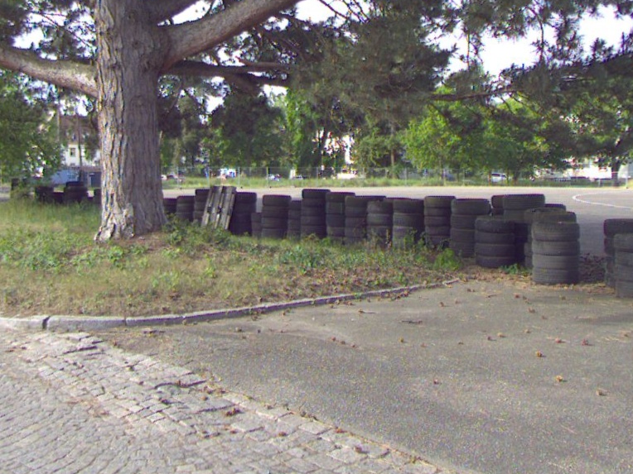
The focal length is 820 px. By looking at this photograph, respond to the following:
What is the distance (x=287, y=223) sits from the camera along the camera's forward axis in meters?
18.1

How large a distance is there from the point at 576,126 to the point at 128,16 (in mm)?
7084

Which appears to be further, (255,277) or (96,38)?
(96,38)

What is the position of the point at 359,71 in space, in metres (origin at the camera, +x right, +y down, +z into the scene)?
(0.46, -1.77, 9.07)

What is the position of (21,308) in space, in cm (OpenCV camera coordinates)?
(-303, 72, 818)

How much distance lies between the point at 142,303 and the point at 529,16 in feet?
15.1

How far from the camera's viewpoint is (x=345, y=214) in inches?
655

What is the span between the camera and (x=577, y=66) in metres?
13.9

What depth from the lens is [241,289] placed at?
9307 millimetres

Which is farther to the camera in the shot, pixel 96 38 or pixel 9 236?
pixel 9 236

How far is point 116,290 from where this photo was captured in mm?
8703

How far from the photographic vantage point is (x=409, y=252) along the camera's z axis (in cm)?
1269

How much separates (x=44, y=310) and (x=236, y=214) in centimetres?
1123

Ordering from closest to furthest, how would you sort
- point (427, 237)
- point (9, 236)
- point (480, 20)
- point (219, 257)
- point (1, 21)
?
point (480, 20) → point (219, 257) → point (9, 236) → point (427, 237) → point (1, 21)

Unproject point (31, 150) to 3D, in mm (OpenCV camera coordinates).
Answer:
(-9124, -2639, 25250)

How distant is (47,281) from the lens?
915cm

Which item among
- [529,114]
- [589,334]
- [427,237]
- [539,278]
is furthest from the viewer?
[427,237]

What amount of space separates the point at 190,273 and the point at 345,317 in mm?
2178

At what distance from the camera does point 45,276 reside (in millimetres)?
9460

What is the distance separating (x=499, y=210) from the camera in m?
13.6

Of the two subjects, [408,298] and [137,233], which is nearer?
[408,298]

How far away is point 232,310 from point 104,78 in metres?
4.77

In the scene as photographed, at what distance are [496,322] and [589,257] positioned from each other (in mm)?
5955
